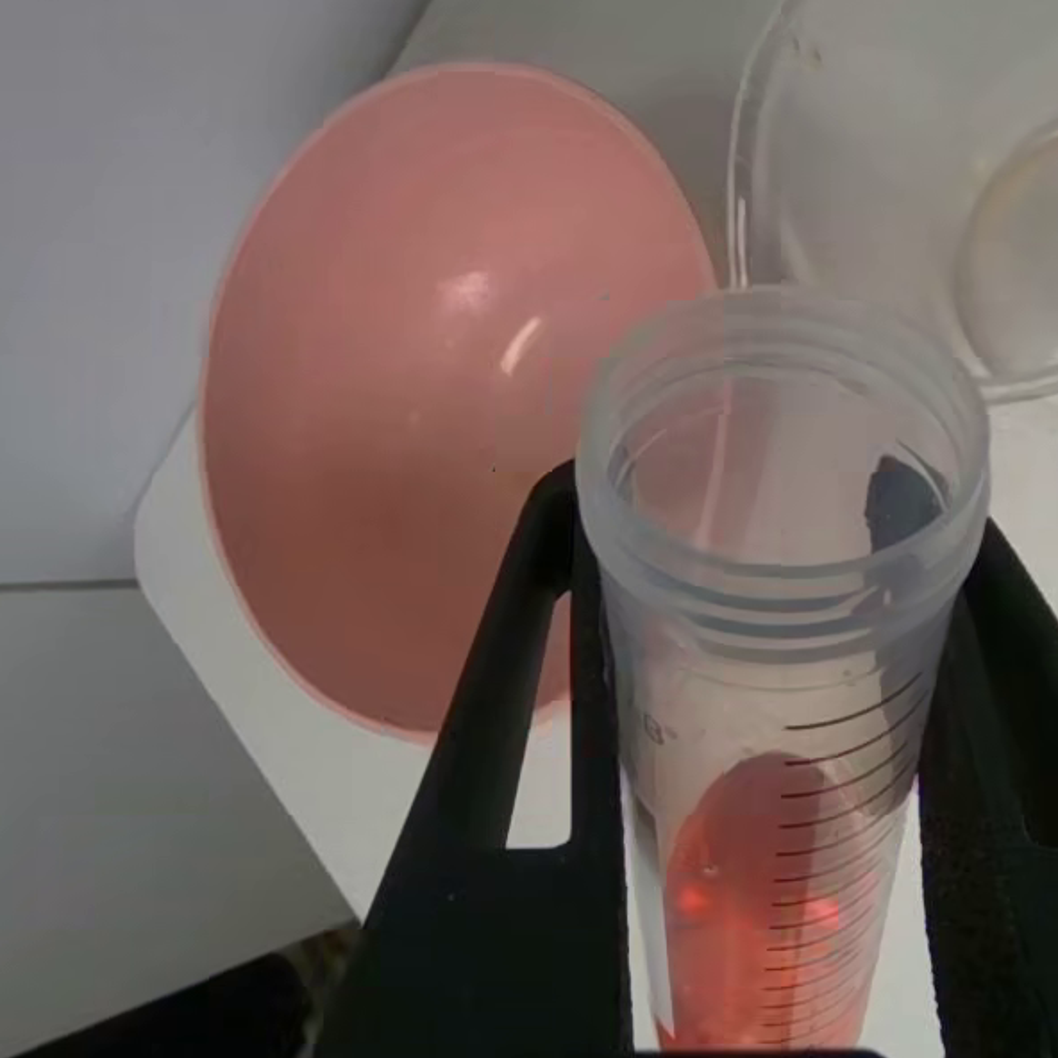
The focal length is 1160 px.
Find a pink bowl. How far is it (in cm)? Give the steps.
Location: (472, 233)
Edge pixels: (252, 620), (582, 90)
Apparent size = sqrt((582 - 252)**2 + (620 - 90)**2) = 624 px
Actual size ~ 14.8 cm
Depth = focal length * actual size / apparent size = 1160 * 14.8 / 624 = 27.5 cm
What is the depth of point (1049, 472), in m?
0.263
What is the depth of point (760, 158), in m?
0.183
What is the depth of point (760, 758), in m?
0.105
